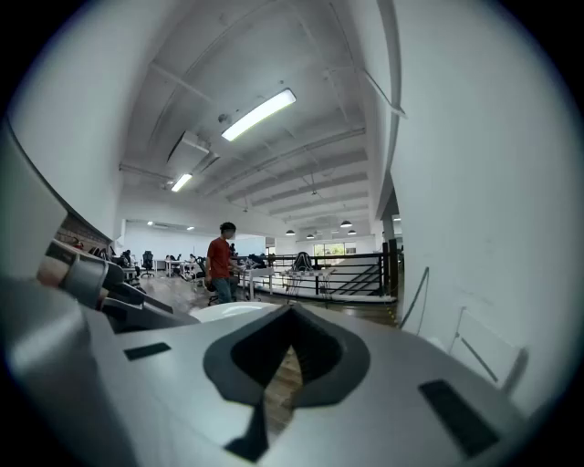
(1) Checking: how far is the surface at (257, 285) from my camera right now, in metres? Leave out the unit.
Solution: 3.827
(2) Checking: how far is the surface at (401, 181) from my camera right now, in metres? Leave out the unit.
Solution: 1.165
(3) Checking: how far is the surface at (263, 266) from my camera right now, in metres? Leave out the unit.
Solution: 3.465
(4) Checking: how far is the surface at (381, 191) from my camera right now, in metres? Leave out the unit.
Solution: 2.262
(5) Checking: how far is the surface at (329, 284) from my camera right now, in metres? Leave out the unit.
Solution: 3.054
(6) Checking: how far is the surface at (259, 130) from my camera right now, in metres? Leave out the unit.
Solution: 2.225
